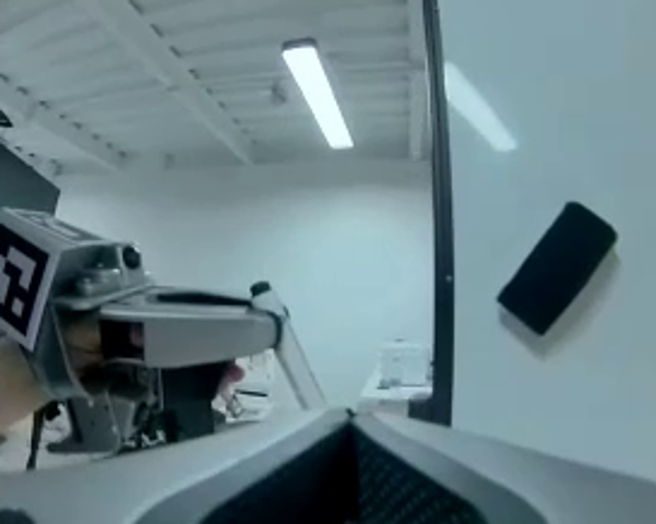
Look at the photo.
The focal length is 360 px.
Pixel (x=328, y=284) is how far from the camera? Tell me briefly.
It's 3.27 m away.

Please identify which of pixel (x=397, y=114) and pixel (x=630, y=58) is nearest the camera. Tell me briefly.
Closer: pixel (x=630, y=58)

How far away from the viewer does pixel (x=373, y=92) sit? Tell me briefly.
The camera is 2.64 m from pixel (x=373, y=92).

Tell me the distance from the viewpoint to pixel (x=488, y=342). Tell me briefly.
It's roughly 0.31 m from the lens.

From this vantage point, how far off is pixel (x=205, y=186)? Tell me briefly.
The camera is 3.73 m from pixel (x=205, y=186).

